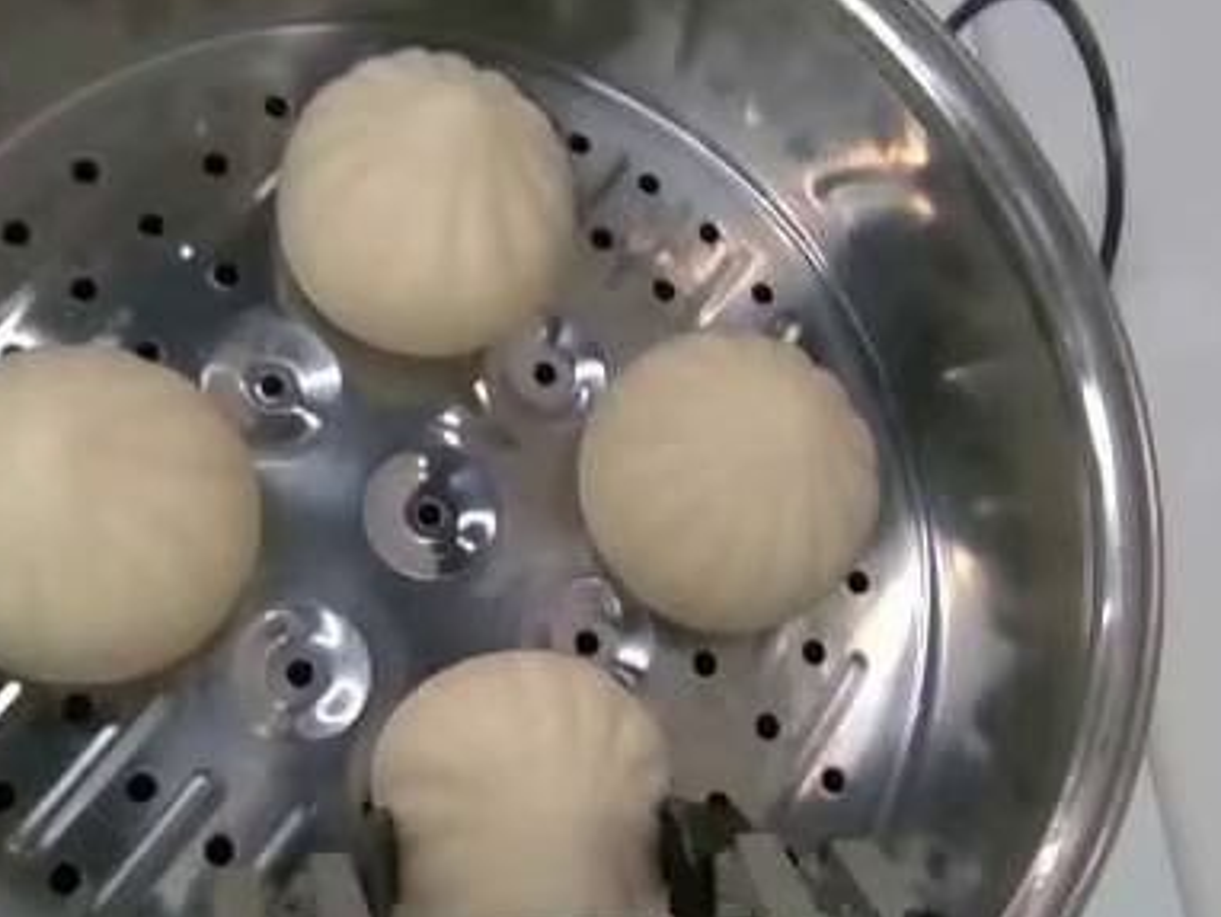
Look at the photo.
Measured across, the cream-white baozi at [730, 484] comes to 70 millimeters.
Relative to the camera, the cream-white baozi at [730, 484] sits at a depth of 235 millimeters.
